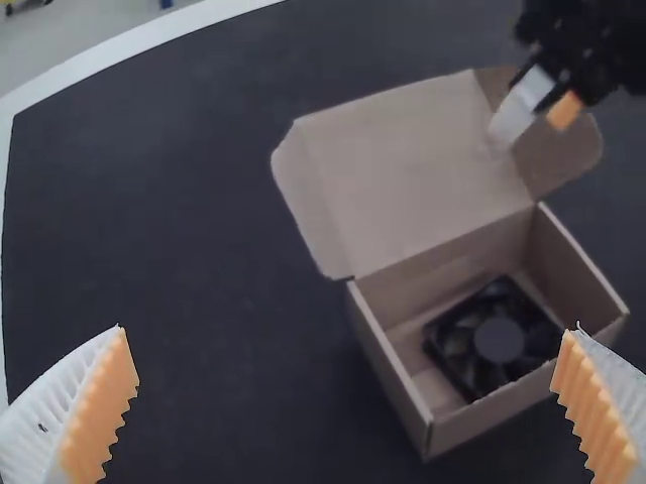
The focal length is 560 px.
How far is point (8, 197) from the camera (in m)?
0.655
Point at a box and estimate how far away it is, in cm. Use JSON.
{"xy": [409, 206], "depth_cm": 41.3}
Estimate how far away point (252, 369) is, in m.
0.461
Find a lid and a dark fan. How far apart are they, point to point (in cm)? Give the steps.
Lid: at (387, 175), depth ≈ 41.1 cm
Dark fan: at (497, 337), depth ≈ 42.5 cm
Difference in the image plane ≈ 15.3 cm
Depth difference = 42.5 - 41.1 = 1.4 cm
Distance = √(difference in the image plane² + depth difference²) = √(15.3² + 1.4²) = 15.4 cm
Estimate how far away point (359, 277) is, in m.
0.402
